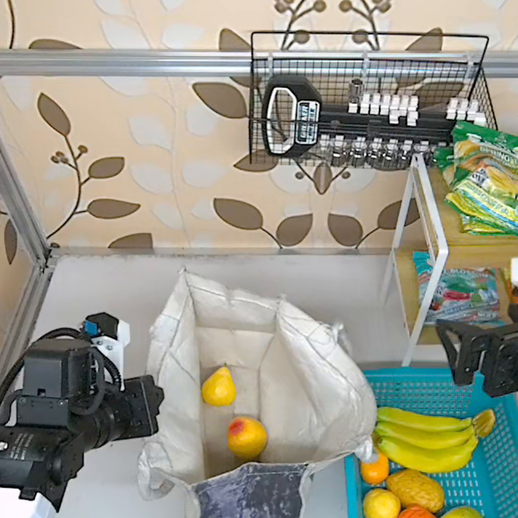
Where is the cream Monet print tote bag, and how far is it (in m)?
(304, 376), 0.840 m
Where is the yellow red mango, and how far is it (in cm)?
(247, 437), 89.7 cm
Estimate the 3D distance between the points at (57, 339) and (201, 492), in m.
0.23
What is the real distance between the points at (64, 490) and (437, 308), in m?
0.58
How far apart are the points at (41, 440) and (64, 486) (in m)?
0.06
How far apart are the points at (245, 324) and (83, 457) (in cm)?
36.1
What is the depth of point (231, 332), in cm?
94.3
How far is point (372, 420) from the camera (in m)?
0.76
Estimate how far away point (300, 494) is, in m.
0.69
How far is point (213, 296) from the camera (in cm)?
82.0
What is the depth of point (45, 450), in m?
0.50
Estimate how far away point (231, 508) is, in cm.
72.1
